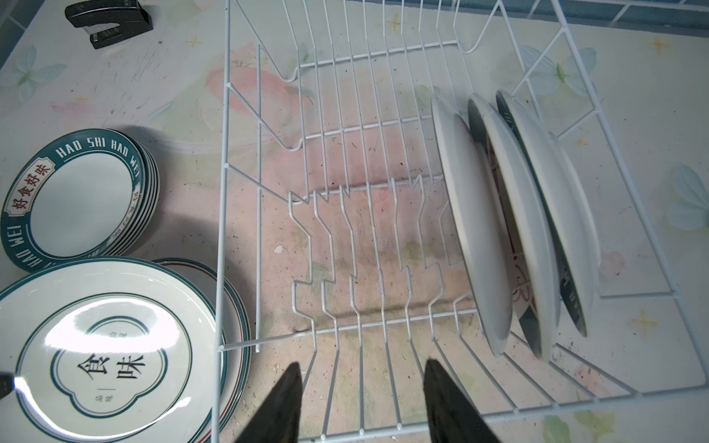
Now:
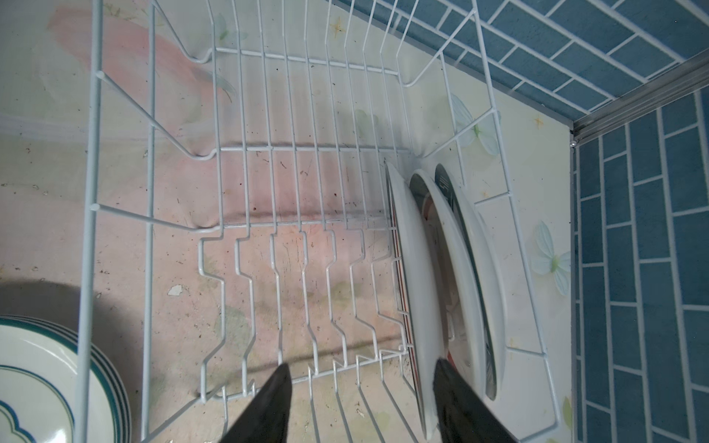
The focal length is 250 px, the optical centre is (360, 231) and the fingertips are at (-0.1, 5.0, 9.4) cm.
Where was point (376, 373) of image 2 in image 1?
[454, 332]
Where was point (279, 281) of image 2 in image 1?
[353, 241]
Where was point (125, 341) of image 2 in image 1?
[248, 285]
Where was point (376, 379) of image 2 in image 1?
[454, 339]
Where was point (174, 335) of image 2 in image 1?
[278, 283]
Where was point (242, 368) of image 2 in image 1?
[328, 313]
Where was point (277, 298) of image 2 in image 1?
[353, 256]
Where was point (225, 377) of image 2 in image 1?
[314, 319]
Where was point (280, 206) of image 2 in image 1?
[353, 179]
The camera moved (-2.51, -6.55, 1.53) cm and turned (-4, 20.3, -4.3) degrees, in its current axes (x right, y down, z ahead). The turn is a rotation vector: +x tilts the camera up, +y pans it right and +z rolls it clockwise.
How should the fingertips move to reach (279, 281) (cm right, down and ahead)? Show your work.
Same point in image 1: (353, 241)
Lens distortion: small
Without the rotation = (353, 241) rotated by (4, -20.3, 4.3) degrees = (259, 219)
Parallax in y = 219 − 281 = -62 px
Pixels from centre = 219 − 231 = -12 px
Depth = (focal length × move down − pixels from centre × move ahead) ÷ parallax = (250 × (-6.55) − (-12) × 1.53) ÷ (-62) = (-1637.5 − (-18.36)) ÷ (-62) = -1619.14 ÷ (-62) = 26.1 cm
Right of the camera ≈ -8.5 cm
Down from the camera ≈ 4.9 cm
Offset = (right, down, depth) − fingertips = (-8.5, 4.9, 26.1) − (-0.1, 5.0, 9.4) = (-8.4, -0.1, 16.7) cm
If I closed now, would that point be between the fingertips? no
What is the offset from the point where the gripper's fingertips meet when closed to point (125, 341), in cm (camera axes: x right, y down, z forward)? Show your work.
Same point in image 1: (248, 285)
Lens distortion: small
Without the rotation = (248, 285) rotated by (4, -20.3, 4.3) degrees = (113, 265)
Parallax in y = 265 − 341 = -76 px
Pixels from centre = 265 − 231 = 34 px
Depth = (focal length × move down − pixels from centre × move ahead) ÷ parallax = (250 × (-6.55) − 34 × 1.53) ÷ (-76) = (-1637.5 − 52.02) ÷ (-76) = -1689.52 ÷ (-76) = 22.2 cm
Right of the camera ≈ -21.0 cm
Down from the camera ≈ 9.1 cm
Offset = (right, down, depth) − fingertips = (-21.0, 9.1, 22.2) − (-0.1, 5.0, 9.4) = (-20.9, 4.1, 12.8) cm
If I closed now, would that point be between the fingertips? no
